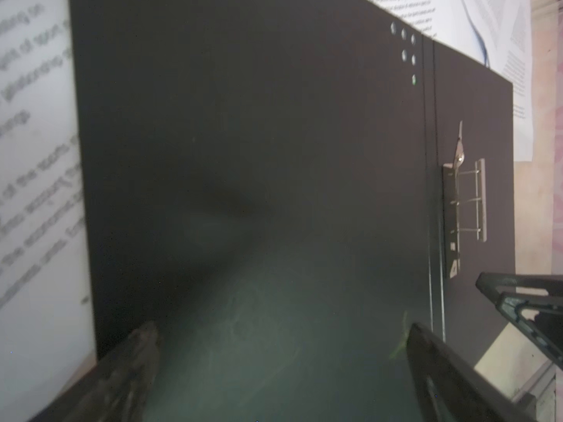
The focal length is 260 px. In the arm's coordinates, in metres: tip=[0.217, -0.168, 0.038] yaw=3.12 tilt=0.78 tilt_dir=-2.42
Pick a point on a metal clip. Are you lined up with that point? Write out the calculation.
Metal clip: at (451, 169)
Where the gripper would land if it went straight down: (238, 310)
Gap right in the picture ≈ 0.215 m
Gap up in the picture ≈ 0.072 m
Picture right, in the arm's axes = (cos(yaw), sin(yaw)) = (cos(3.12), sin(3.12)) = (-1.000, 0.022)
Picture up, in the arm's axes = (-sin(yaw), cos(yaw)) = (-0.022, -1.000)
Move = gap right × picture right + gap up × picture up = 0.215 × (-1.000, 0.022) + 0.072 × (-0.022, -1.000) = (-0.217, -0.067) m
Goal = tip + move = (0.217, -0.168) + (-0.217, -0.067) = (0.000, -0.235) m
Distance to move = √((-0.217)² + (-0.067)²) = 0.227 m
Lined up (within 0.02 m)? 0.227 ≥ 0.02, so no
